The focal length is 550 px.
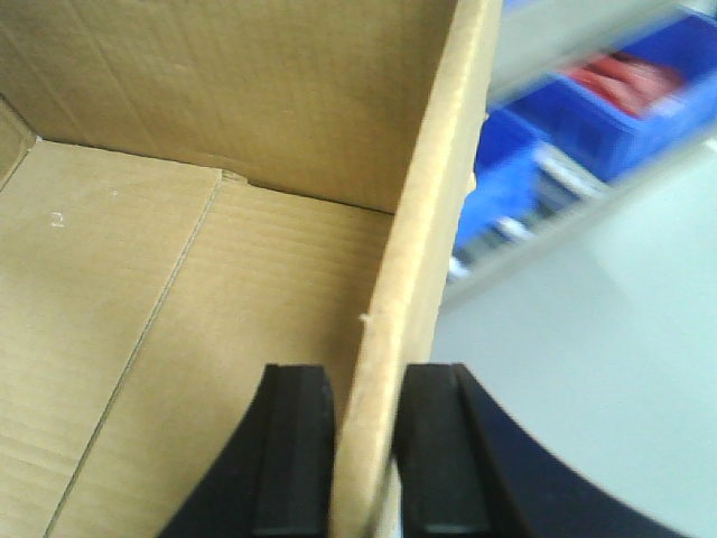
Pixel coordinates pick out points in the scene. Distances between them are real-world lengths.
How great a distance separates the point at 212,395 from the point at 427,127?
212 mm

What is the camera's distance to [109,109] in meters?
0.329

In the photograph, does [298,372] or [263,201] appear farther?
[263,201]

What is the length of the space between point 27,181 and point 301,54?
24.3 cm

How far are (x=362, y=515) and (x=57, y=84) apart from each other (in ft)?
1.075

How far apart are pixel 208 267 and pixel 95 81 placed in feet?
0.389

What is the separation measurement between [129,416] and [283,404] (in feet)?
0.738

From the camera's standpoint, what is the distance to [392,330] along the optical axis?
0.327 ft

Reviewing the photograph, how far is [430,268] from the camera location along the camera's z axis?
0.425ft

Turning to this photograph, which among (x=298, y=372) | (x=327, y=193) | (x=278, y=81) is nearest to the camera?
(x=298, y=372)

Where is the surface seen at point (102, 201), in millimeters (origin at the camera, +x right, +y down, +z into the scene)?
(-167, -32, 367)

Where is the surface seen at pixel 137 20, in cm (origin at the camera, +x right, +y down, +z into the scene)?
(-10.2, -10.7, 26.0)

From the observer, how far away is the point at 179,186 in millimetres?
351

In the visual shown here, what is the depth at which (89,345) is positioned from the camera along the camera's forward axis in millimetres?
309

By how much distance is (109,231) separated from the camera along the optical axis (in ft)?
1.161

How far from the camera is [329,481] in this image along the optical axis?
0.086 metres

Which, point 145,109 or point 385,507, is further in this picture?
point 145,109

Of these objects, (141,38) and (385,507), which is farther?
(141,38)

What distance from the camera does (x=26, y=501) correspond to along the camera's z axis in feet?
0.902

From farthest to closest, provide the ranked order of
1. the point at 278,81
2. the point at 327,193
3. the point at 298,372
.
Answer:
the point at 327,193
the point at 278,81
the point at 298,372

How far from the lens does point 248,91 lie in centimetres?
27.6

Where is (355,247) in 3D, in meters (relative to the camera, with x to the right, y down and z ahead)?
(-0.001, -0.002, 0.330)
